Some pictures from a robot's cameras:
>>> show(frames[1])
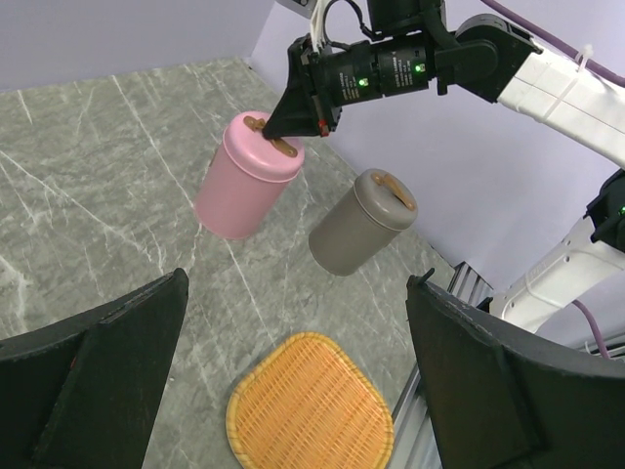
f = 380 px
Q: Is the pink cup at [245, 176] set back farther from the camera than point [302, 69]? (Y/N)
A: Y
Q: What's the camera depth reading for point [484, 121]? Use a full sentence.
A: From the viewpoint of this photo, point [484, 121] is 732 millimetres away.
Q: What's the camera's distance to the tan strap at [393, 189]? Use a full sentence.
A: The range from the camera to the tan strap at [393, 189] is 563 millimetres.
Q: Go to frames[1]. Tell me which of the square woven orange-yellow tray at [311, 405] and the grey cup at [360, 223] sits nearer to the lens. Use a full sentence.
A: Of the grey cup at [360, 223] and the square woven orange-yellow tray at [311, 405], the one nearer the lens is the square woven orange-yellow tray.
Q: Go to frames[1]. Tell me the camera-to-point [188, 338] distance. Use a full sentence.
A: Point [188, 338] appears at a camera distance of 463 millimetres.
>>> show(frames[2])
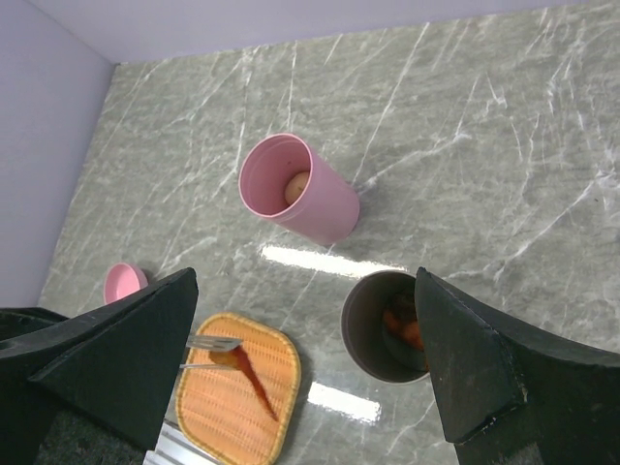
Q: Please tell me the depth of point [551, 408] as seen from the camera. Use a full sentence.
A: The distance between the lens and point [551, 408] is 61 millimetres.
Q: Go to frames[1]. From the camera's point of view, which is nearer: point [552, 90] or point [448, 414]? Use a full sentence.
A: Between point [552, 90] and point [448, 414], the lens is nearest to point [448, 414].
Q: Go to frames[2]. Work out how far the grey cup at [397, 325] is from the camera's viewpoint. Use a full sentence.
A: The estimated depth of the grey cup at [397, 325] from the camera is 478 millimetres.
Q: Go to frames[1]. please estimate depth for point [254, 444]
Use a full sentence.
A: Point [254, 444] has a depth from the camera of 417 millimetres.
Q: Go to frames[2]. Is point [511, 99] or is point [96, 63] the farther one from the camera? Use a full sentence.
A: Of the two, point [511, 99] and point [96, 63], the farther is point [96, 63].
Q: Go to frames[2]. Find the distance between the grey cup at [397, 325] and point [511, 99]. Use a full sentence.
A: The estimated distance from point [511, 99] to the grey cup at [397, 325] is 339 millimetres.
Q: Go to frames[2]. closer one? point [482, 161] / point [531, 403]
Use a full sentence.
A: Of point [482, 161] and point [531, 403], the camera is closer to point [531, 403].
